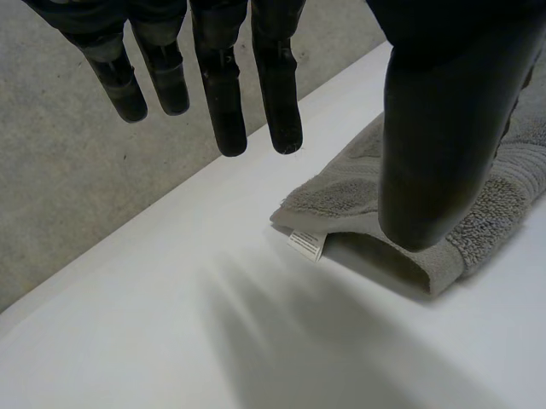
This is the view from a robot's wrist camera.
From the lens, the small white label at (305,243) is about 26 cm away.
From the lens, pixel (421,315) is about 17 cm away.
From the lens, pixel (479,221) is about 19 cm away.
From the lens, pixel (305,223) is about 27 cm away.
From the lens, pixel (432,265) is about 18 cm away.
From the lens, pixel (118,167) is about 61 cm away.
